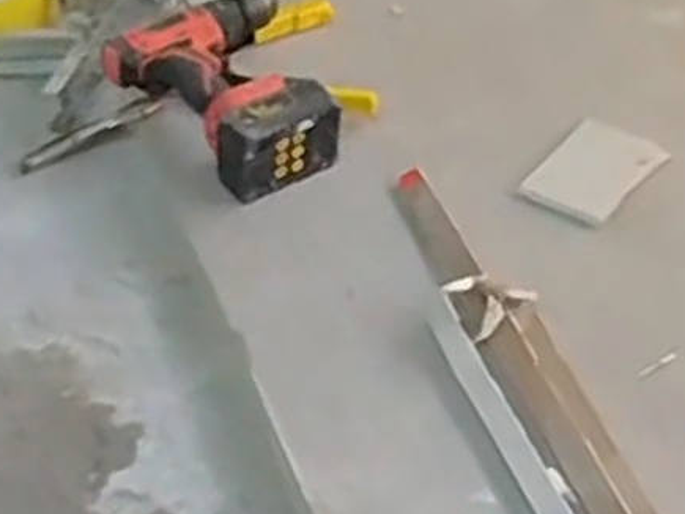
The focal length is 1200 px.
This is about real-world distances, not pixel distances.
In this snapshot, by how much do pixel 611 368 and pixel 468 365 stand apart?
0.361ft

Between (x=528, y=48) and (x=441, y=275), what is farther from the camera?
(x=528, y=48)

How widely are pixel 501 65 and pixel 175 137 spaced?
0.341m

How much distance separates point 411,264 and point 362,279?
0.045 metres

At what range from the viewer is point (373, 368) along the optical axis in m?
0.930

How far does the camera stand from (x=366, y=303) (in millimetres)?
984

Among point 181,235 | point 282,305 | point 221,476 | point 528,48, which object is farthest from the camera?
point 528,48

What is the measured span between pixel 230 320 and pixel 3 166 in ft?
1.125

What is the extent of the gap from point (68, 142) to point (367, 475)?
1.699ft

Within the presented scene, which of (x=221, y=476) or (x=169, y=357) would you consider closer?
(x=221, y=476)

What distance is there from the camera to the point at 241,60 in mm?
1286

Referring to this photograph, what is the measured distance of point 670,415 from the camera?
2.951 feet

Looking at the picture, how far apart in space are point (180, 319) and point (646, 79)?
21.72 inches

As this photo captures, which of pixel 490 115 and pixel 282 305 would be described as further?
pixel 490 115

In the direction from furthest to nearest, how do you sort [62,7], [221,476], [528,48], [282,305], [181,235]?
[62,7], [528,48], [181,235], [282,305], [221,476]

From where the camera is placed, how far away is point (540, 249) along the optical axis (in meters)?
1.025

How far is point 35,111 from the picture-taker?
1235 mm

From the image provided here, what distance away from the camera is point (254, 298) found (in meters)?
0.984

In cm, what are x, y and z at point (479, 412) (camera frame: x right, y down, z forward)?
(10.2, 11.5, 89.5)

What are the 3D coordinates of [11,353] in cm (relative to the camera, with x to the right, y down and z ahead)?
(-27.7, 8.1, 99.8)

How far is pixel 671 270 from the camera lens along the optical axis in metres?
1.017

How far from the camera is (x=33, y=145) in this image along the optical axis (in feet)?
3.911

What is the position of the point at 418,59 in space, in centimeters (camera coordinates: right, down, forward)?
(7.8, -20.4, 125.5)
